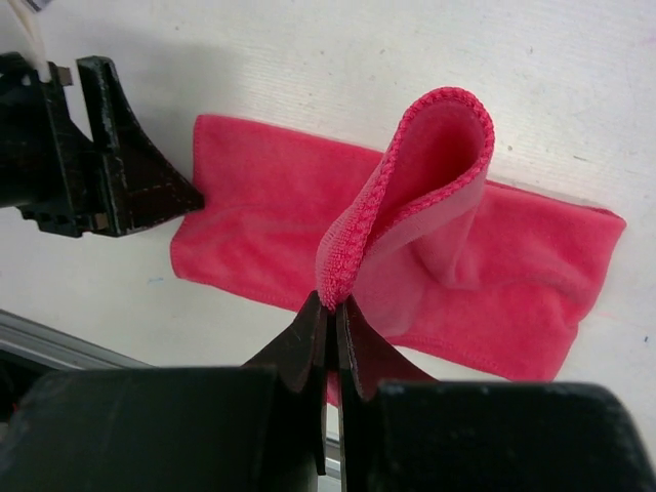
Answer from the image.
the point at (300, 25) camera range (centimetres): 29.6
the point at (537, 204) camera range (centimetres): 28.4
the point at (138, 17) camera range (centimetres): 31.5
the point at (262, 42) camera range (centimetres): 30.3
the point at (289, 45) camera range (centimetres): 30.0
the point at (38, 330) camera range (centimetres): 38.7
